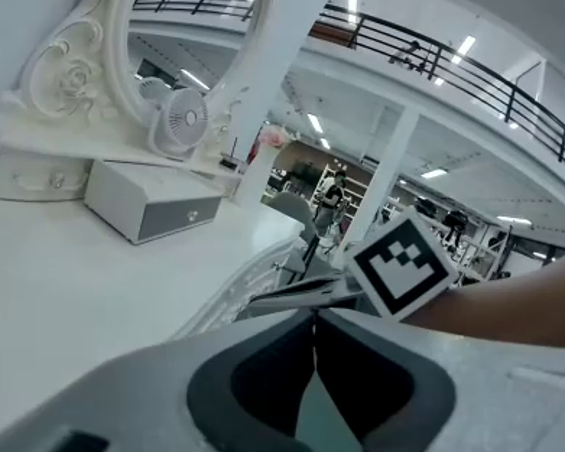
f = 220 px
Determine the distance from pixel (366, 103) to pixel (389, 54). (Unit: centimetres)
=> 83.0 centimetres.
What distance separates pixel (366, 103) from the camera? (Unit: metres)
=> 2.902 metres.
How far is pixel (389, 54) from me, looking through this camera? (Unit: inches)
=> 92.0 inches.
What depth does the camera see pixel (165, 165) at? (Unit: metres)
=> 0.478 metres.
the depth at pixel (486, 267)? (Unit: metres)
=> 2.426 metres.
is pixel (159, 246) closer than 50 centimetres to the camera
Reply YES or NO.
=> YES.
